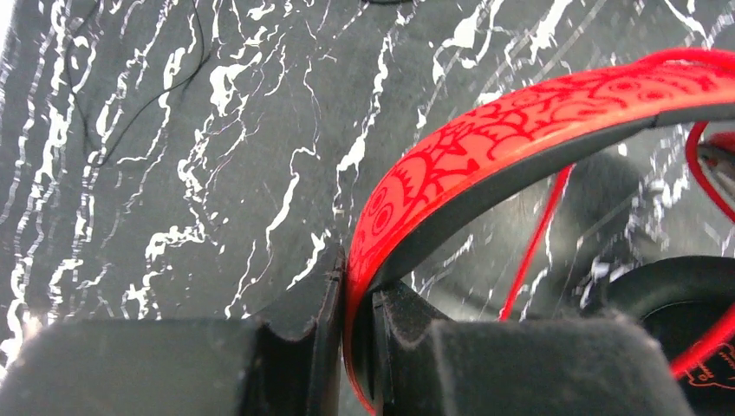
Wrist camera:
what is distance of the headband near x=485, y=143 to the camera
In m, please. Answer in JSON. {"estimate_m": 0.085}
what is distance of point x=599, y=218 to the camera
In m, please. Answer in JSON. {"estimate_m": 0.228}
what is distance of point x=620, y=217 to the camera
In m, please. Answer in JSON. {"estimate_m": 0.225}
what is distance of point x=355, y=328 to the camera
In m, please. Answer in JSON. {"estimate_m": 0.104}
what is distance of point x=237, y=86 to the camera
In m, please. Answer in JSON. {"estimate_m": 0.296}
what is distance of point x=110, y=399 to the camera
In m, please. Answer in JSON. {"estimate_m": 0.030}
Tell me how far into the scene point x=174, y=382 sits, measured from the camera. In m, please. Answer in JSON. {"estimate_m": 0.030}
